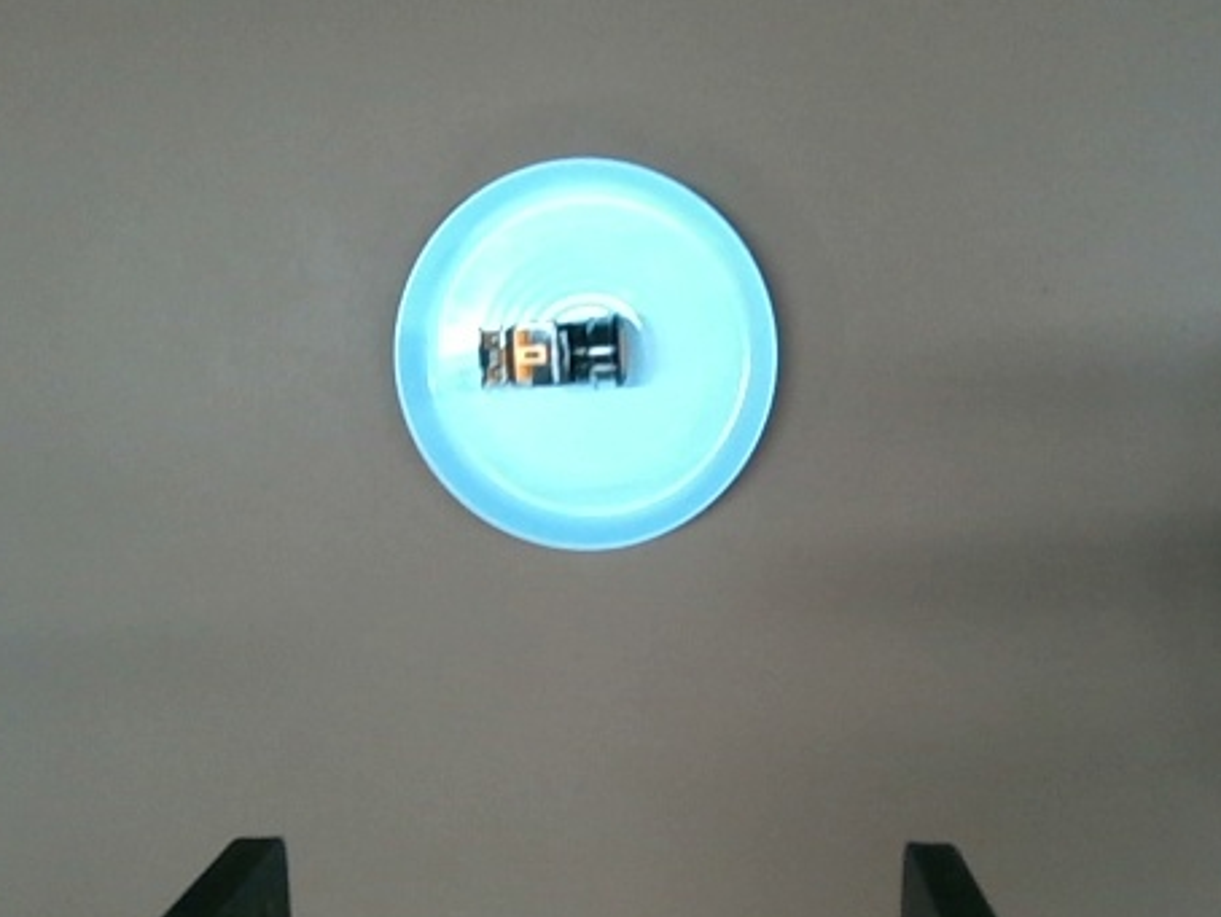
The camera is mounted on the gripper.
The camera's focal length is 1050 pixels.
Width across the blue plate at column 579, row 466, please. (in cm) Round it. ~18 centimeters.
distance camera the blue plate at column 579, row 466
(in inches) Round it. ~20 inches.
